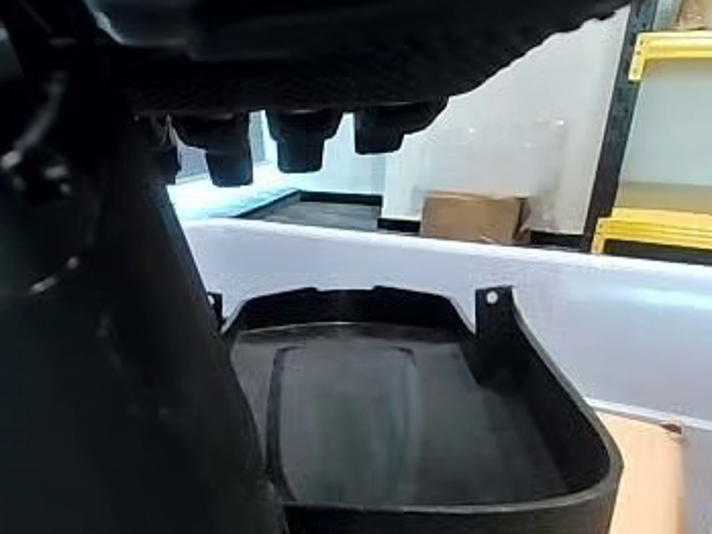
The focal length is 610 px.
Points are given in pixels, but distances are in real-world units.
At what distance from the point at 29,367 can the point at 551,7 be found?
0.180 feet

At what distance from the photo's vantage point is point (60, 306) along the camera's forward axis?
5.3cm

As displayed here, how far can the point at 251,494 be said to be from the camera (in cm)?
7.5

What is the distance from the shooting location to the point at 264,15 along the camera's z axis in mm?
53

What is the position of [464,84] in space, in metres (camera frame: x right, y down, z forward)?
(0.010, -0.018, 0.068)

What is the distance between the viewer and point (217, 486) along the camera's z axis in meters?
0.07

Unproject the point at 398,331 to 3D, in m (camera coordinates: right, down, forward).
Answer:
(0.018, 0.028, 0.278)

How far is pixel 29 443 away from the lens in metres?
0.06

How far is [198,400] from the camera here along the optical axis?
6.7cm

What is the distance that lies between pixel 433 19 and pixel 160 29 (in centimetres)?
2.3

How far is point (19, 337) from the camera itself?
52 millimetres

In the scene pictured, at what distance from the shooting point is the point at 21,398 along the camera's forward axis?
5.4cm

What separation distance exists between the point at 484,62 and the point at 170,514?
5.7cm

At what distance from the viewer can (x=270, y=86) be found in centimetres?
6.4

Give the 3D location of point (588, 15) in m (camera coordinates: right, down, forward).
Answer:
(0.019, -0.021, 0.059)

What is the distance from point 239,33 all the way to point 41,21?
17 mm

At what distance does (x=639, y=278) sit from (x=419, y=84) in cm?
28.7
